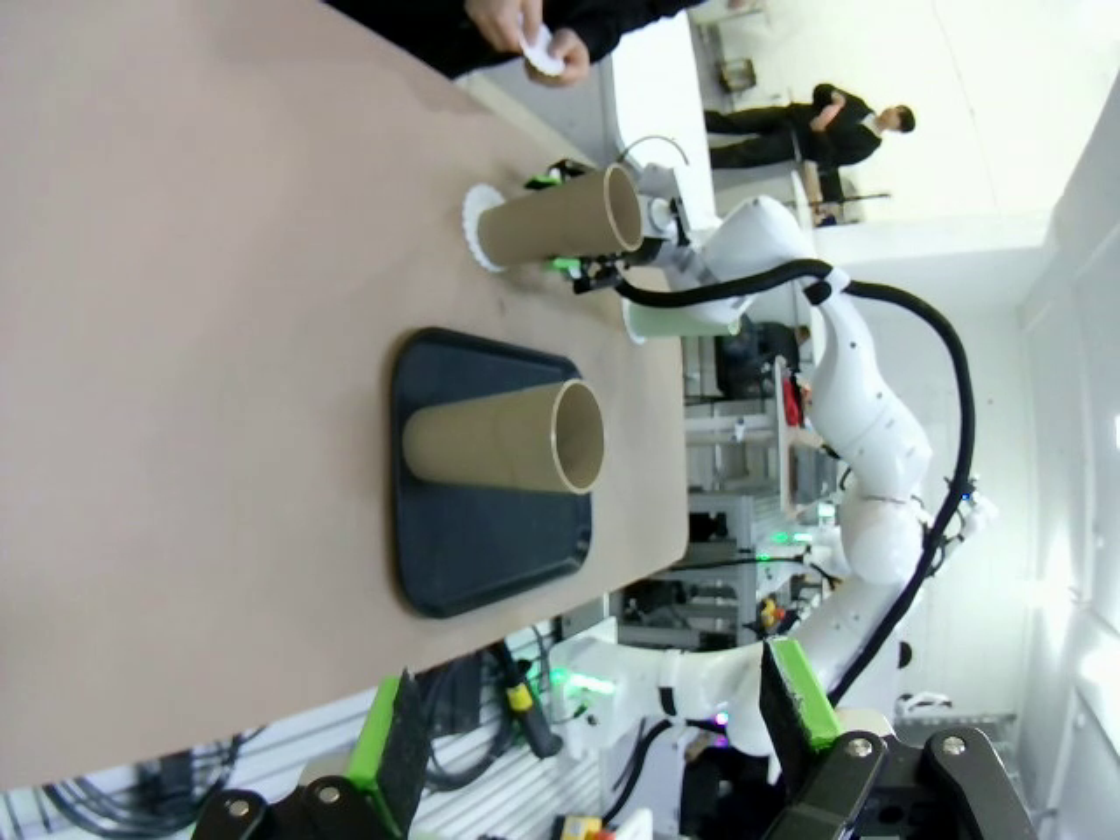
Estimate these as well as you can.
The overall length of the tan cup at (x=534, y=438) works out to 16.9 centimetres.
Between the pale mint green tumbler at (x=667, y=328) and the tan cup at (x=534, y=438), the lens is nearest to the tan cup.
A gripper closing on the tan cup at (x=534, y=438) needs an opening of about 7.2 centimetres.
